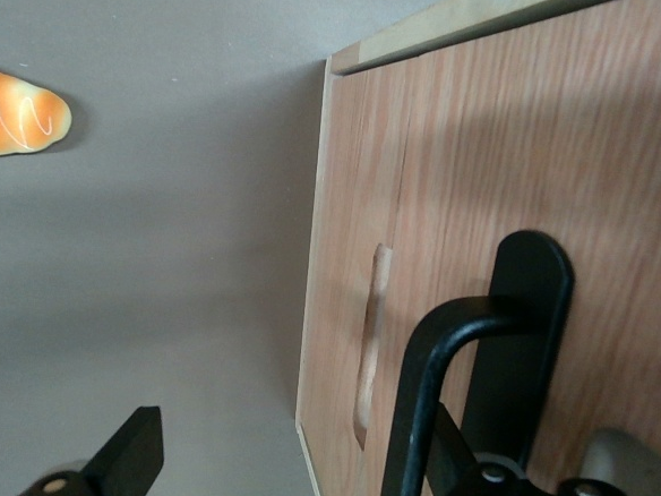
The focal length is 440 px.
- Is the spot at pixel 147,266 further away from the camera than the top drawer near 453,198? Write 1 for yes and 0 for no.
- 1
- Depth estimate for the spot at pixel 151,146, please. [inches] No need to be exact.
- approx. 13in
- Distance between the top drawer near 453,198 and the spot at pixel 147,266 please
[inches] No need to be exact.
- approx. 11in
